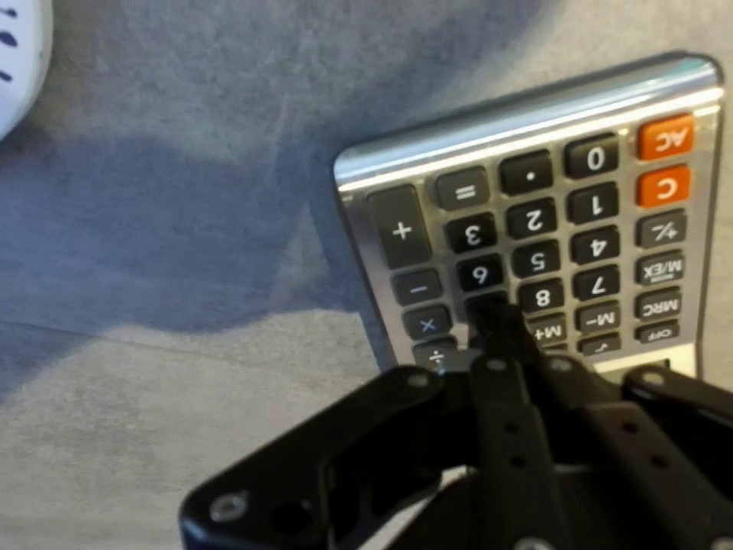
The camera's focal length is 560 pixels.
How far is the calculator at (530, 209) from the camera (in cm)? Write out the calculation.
Actual size ≈ 10.4 cm
Edges: (341, 204), (712, 215)
Size in pixels = √((712 - 341)² + (215 - 204)²) = 371 px
Distance from the camera = focal length · actual size / size in pixels = 560 · 10.4 / 371 = 15.7 cm
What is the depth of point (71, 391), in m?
0.20
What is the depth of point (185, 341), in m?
0.19
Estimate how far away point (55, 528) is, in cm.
25.7
